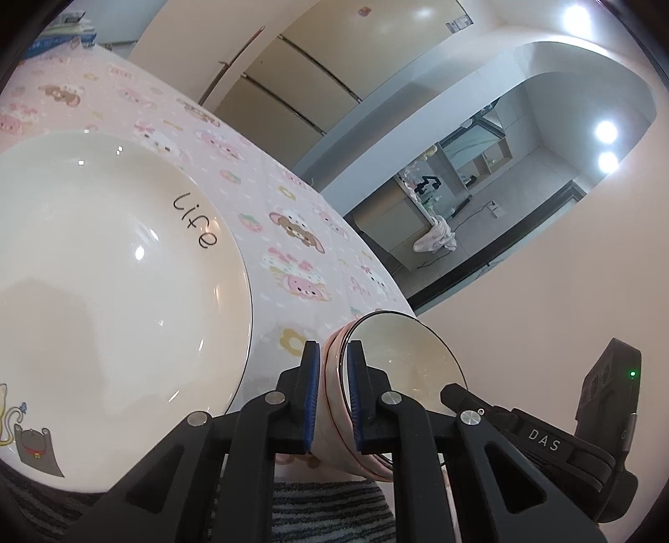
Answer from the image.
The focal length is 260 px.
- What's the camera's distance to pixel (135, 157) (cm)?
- About 12.8 centimeters
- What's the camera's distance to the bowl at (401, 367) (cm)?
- About 19.6 centimeters
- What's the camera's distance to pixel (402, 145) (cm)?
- About 127.8 centimeters
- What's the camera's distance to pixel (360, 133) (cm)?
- About 145.2 centimeters
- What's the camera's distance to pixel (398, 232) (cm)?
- About 176.0 centimeters
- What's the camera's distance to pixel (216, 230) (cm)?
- About 16.2 centimeters
